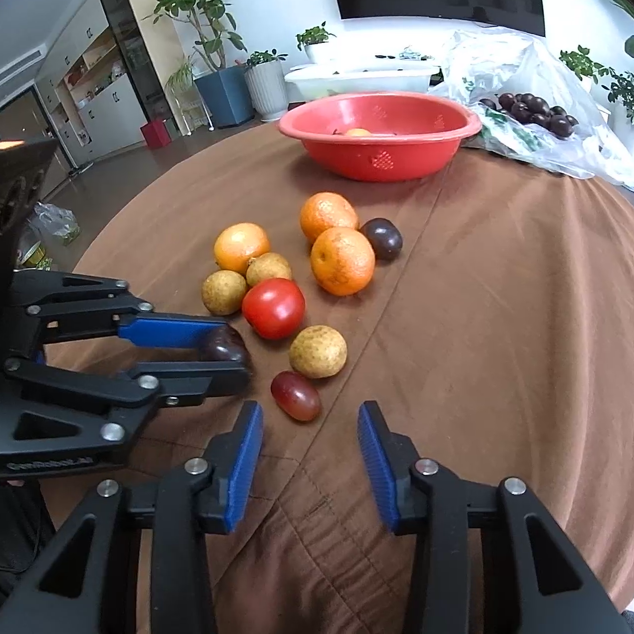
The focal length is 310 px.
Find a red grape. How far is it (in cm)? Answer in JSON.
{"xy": [294, 394], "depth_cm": 13.0}
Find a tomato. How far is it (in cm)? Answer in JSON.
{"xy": [272, 308], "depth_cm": 15.1}
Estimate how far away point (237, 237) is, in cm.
18.1
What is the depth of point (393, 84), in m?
0.278
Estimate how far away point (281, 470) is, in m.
0.124
